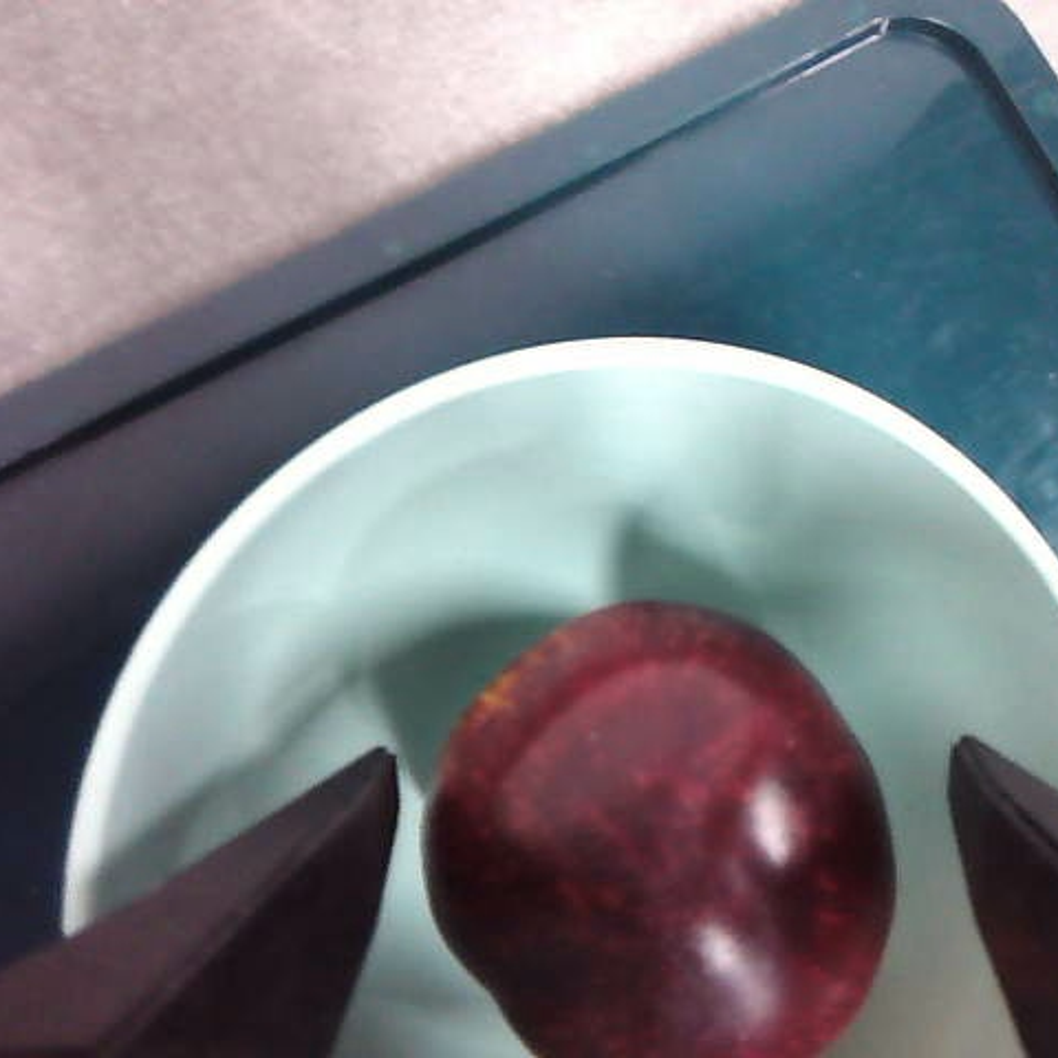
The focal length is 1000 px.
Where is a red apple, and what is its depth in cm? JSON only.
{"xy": [664, 871], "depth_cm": 10.1}
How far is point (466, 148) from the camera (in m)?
0.180
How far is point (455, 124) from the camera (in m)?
0.180
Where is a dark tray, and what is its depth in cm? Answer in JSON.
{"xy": [865, 197], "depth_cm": 19.3}
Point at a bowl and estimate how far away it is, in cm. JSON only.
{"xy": [525, 490], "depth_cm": 14.0}
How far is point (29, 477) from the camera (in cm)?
15.6
